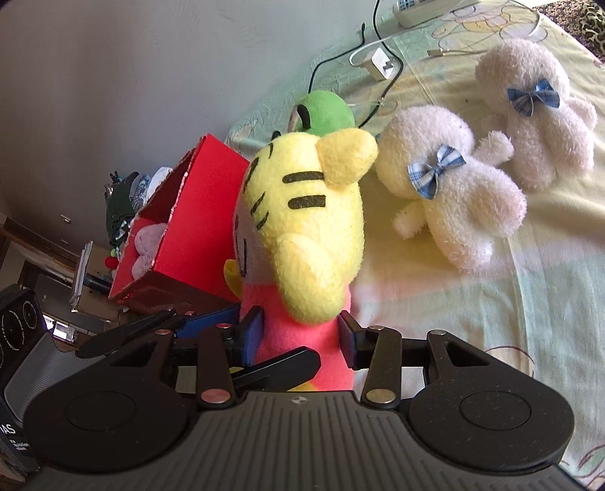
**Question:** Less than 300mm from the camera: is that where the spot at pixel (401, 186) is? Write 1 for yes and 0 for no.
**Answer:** 1

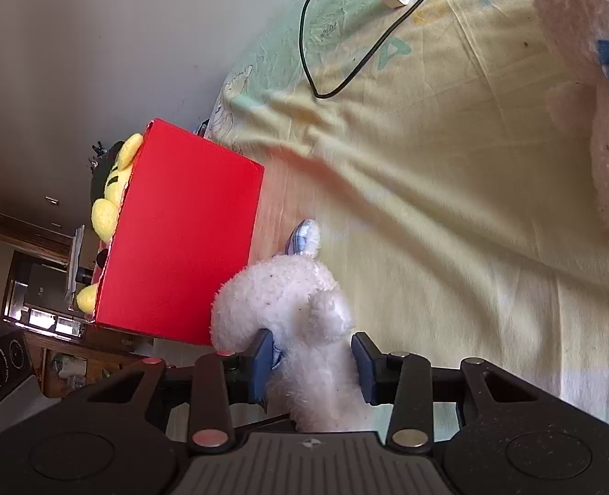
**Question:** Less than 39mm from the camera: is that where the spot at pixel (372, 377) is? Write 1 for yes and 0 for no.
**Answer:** 0

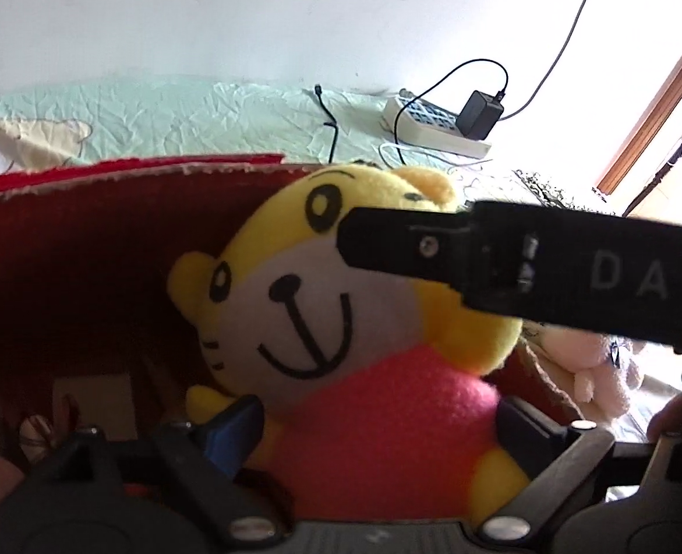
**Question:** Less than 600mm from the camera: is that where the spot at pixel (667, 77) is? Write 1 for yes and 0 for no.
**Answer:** 0

